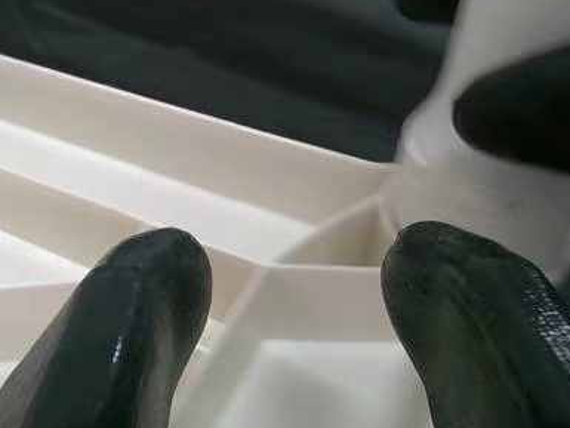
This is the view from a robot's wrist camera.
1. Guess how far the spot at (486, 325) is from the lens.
About 6.8 centimetres.
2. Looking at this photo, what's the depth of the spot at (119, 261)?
About 8.0 centimetres.
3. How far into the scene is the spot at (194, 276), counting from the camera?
About 9.4 centimetres.
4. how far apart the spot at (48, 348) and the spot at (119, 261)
About 1.9 centimetres.
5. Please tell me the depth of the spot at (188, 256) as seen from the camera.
About 9.3 centimetres.
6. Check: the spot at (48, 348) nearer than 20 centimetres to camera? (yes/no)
Yes.
